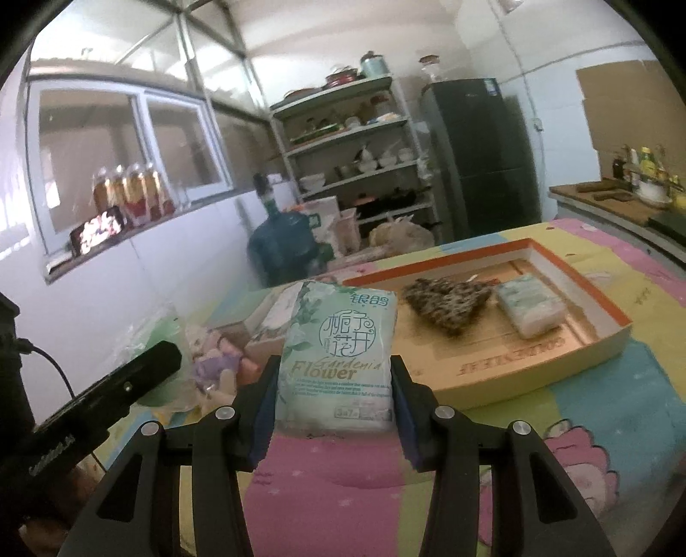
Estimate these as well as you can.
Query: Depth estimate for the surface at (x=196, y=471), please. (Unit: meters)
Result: 0.05 m
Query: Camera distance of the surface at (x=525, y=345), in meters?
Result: 0.20 m
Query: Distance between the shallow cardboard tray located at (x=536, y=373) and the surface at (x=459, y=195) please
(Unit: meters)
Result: 1.90 m
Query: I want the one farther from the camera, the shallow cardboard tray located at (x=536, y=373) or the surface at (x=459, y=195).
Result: the surface at (x=459, y=195)
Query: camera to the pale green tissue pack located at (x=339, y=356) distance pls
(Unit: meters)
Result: 0.10 m
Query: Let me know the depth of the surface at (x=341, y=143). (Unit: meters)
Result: 1.96 m
